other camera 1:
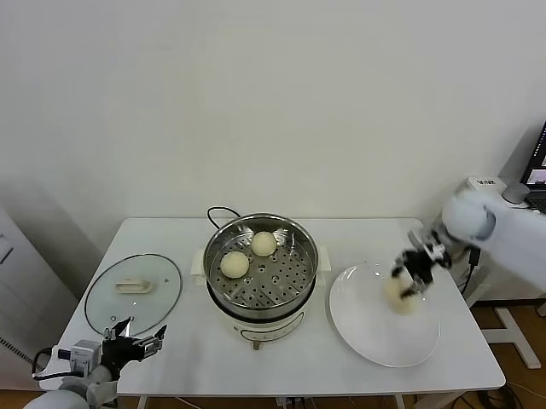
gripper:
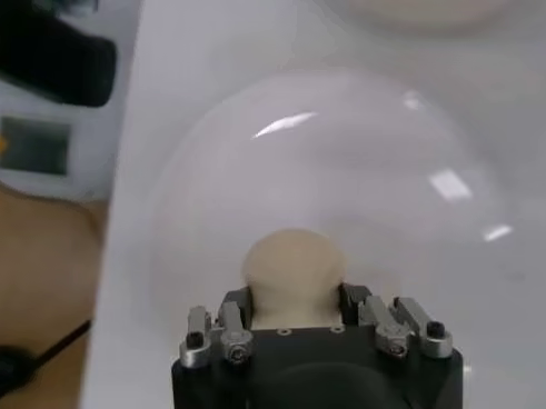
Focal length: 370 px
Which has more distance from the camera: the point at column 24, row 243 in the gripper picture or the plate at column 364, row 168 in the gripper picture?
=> point at column 24, row 243 in the gripper picture
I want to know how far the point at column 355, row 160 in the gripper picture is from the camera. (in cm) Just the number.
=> 34.1
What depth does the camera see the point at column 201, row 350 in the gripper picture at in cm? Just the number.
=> 14.1
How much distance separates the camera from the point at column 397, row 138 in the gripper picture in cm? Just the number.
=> 34.1
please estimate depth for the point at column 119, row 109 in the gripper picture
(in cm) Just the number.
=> 85.6
